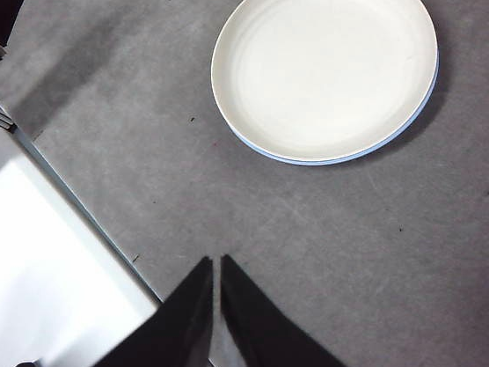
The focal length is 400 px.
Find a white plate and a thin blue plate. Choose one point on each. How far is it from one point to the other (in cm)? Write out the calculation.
White plate: pixel (326, 60), depth ≈ 39.3 cm
Thin blue plate: pixel (429, 83), depth ≈ 33.0 cm
Difference across the image ≈ 7.7 cm
Depth difference = 39.3 - 33.0 = 6.3 cm
Distance = sqrt(difference across the image^2 + depth difference^2) = sqrt(7.7^2 + 6.3^2) = 9.9 cm
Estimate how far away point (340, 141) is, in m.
0.357
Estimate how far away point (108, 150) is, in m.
0.455
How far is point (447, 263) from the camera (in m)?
0.304
